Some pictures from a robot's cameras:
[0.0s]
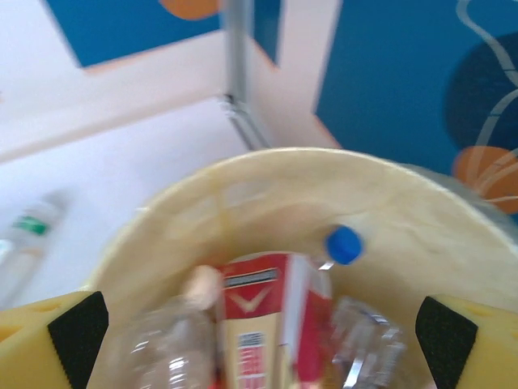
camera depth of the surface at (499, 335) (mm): 67
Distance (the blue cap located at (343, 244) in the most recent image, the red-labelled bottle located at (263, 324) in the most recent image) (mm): 116
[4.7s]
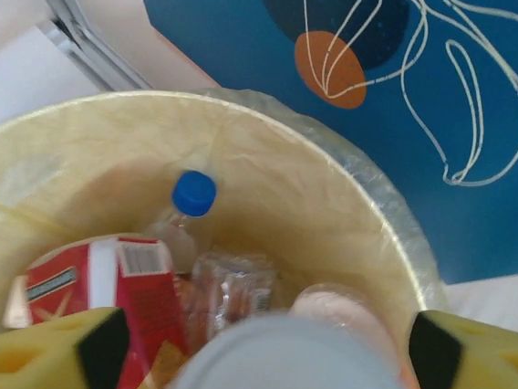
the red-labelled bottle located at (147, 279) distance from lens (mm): 191
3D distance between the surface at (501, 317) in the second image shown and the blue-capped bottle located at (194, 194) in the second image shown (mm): 268
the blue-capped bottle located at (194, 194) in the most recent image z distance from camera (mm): 253
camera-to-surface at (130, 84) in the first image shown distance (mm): 570
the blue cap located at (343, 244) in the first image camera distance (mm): 268
